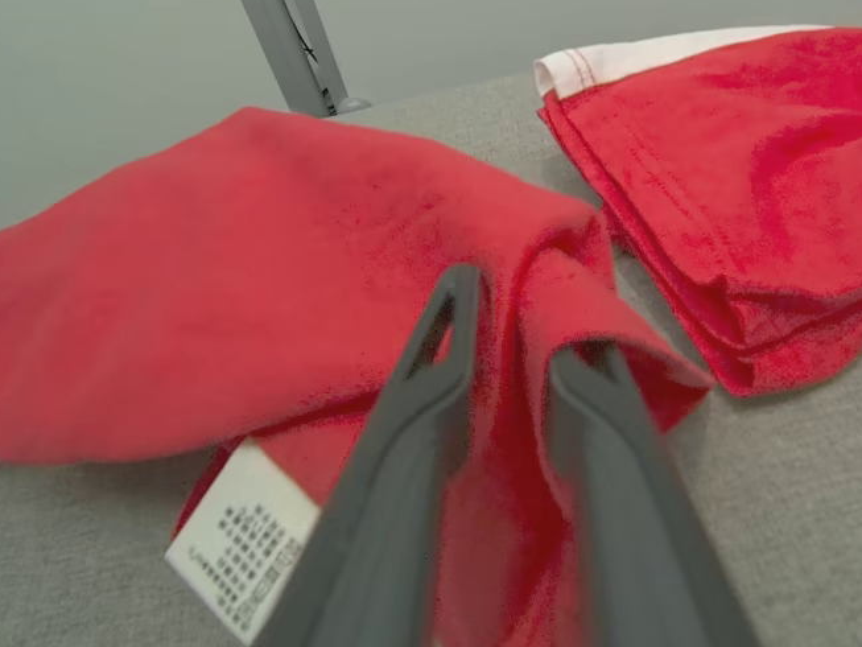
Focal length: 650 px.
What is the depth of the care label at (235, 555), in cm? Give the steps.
Actual size: about 2.9 cm
Endpoints: (204, 603), (288, 478)
Size in pixels = sqrt((288 - 204)^2 + (603 - 478)^2) = 151 px
Depth = focal length * actual size / size in pixels = 650 * 2.9 / 151 = 12.5 cm
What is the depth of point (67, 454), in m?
0.155
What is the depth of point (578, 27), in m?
0.647
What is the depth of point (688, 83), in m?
0.243
